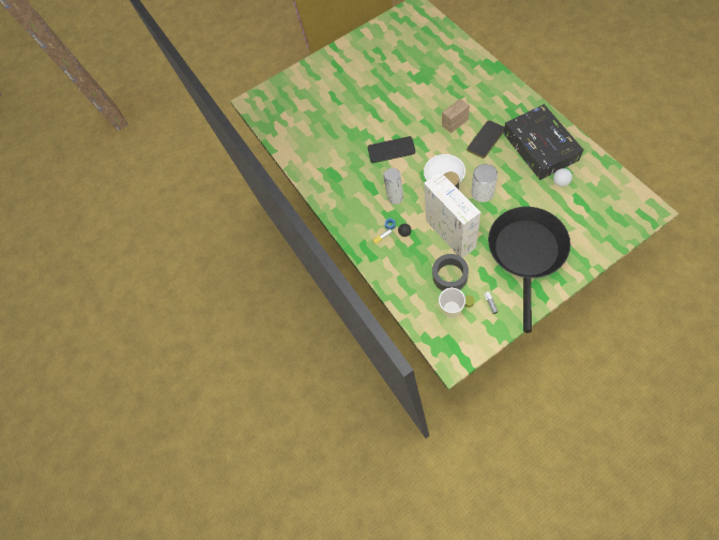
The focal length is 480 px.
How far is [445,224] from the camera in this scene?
4.565ft

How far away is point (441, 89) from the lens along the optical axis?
174.6 cm

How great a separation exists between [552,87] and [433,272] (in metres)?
1.67

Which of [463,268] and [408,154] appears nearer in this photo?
[463,268]

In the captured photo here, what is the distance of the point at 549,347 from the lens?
6.404 ft

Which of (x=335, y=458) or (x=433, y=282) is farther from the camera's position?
(x=335, y=458)

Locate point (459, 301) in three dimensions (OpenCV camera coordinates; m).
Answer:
(0.289, 0.091, 1.379)

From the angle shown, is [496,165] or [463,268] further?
[496,165]

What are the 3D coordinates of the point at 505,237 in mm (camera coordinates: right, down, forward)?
(451, -101, 1464)

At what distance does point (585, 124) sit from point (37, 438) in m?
2.89

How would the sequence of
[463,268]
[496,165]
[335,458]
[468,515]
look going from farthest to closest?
[335,458] > [468,515] > [496,165] > [463,268]

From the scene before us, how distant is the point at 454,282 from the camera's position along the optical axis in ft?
4.54

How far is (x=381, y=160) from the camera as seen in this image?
164.9 centimetres

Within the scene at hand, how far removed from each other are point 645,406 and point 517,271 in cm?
91.5

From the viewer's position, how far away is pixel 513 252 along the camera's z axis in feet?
4.72

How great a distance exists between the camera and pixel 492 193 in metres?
1.50

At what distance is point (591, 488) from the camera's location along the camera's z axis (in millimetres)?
1723

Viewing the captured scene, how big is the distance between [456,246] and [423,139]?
1.493 feet

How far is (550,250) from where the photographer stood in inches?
56.06

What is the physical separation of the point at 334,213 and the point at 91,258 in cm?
152.4

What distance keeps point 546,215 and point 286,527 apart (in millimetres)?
1469

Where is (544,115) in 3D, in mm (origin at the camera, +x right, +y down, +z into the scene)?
(611, -513, 1562)

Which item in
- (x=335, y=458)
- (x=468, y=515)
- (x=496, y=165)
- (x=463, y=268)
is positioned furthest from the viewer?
(x=335, y=458)
